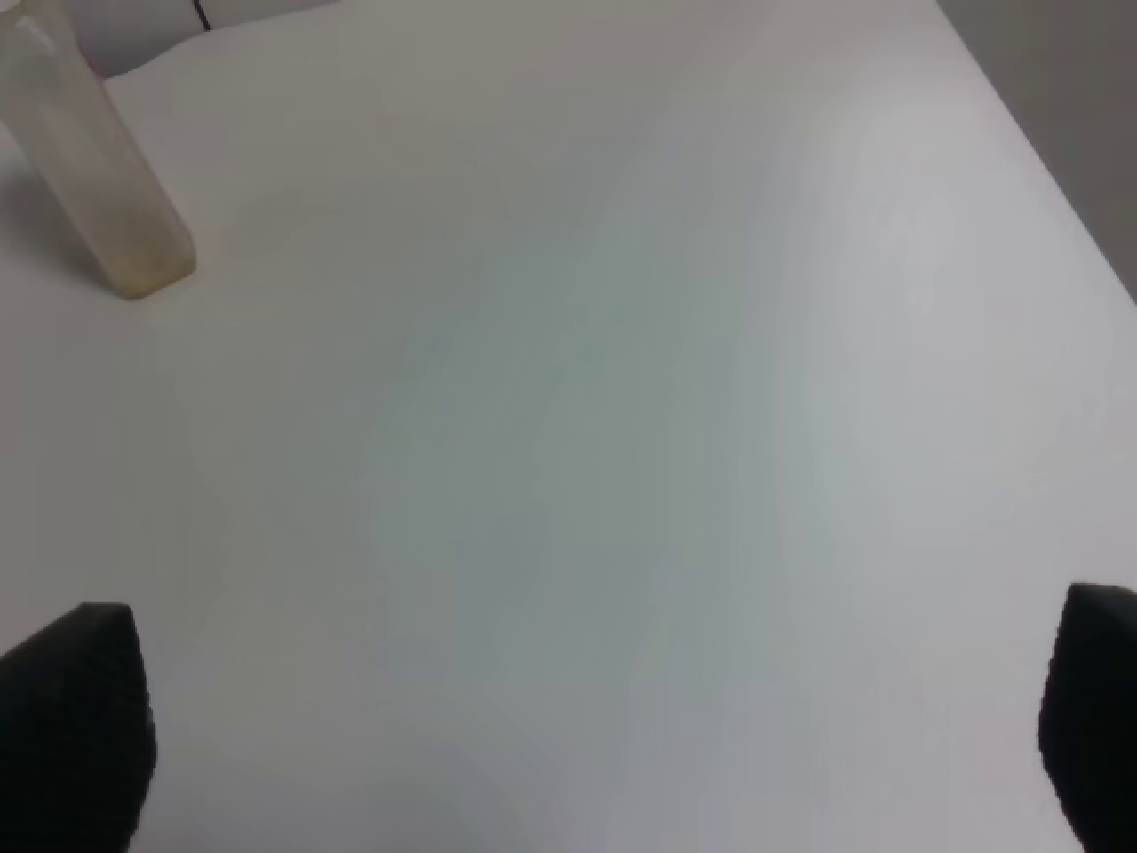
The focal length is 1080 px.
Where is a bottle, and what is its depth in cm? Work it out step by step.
Pixel: (96, 176)
Opposite edges: (36, 170), (121, 123)
Apparent size = √((121 - 36)² + (170 - 123)²) = 97 px
Real size ≈ 4.2 cm
Depth = focal length · real size / apparent size = 1080 · 4.2 / 97 = 46.8 cm
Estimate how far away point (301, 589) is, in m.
0.42
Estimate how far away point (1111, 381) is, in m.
0.44
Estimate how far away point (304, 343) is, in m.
0.50
